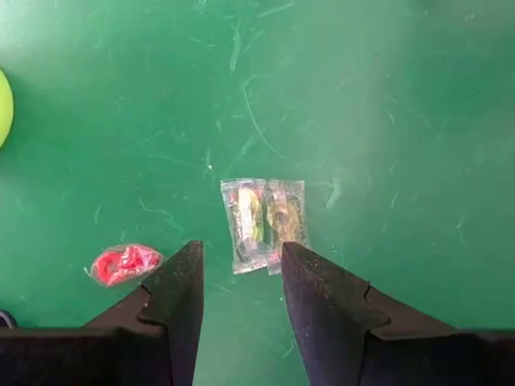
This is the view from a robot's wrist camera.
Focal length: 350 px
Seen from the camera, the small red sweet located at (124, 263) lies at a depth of 28.6 cm.
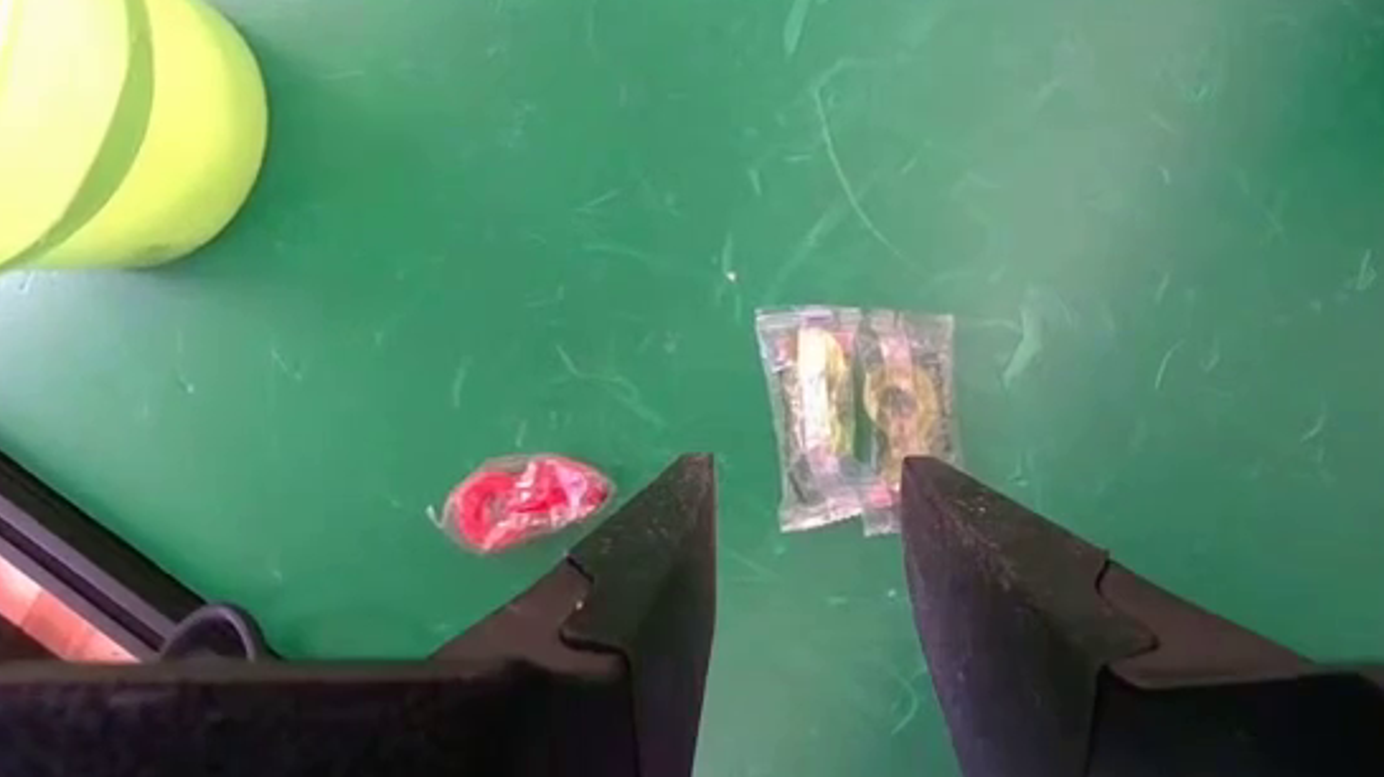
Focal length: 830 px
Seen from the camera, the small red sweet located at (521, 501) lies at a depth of 28.5 cm.
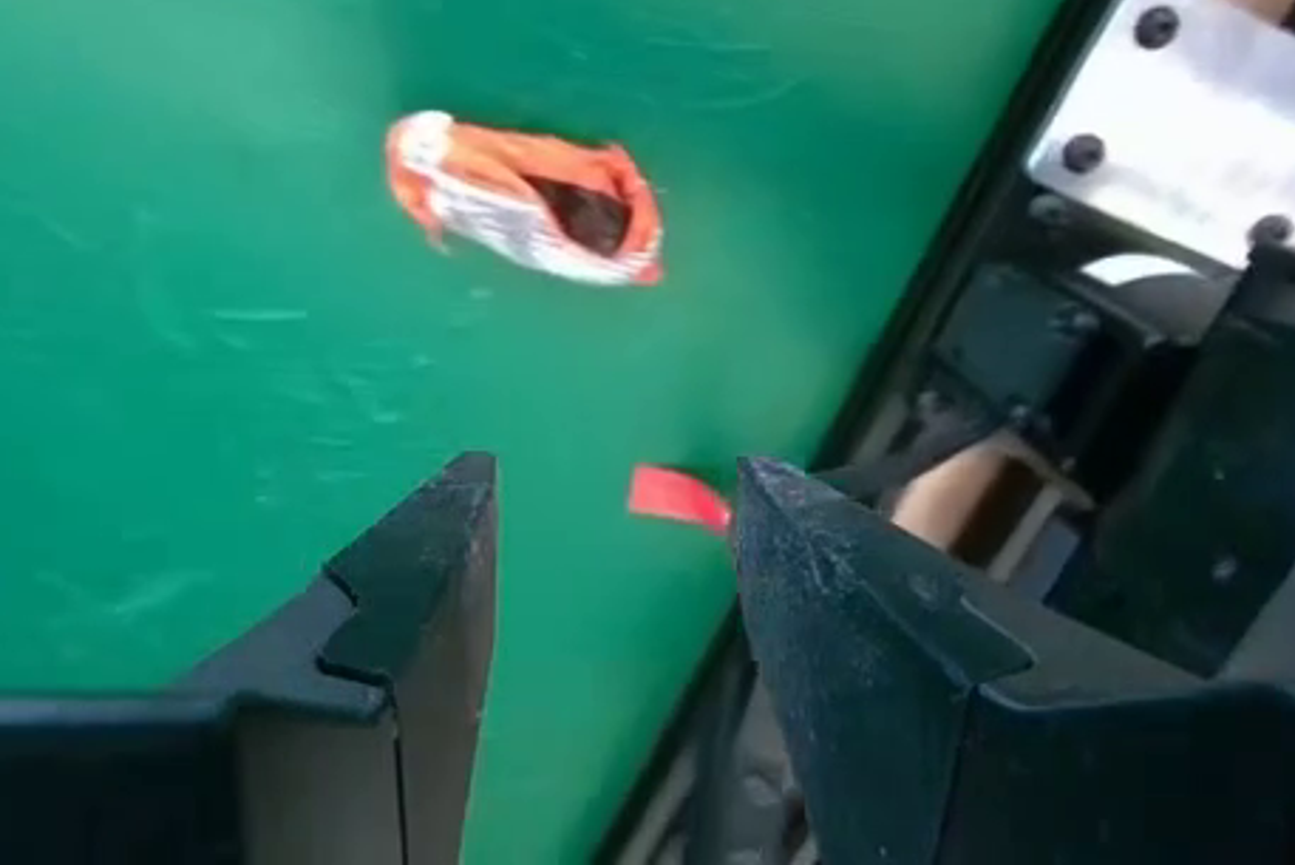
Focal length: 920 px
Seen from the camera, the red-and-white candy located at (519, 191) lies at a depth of 21.7 cm.
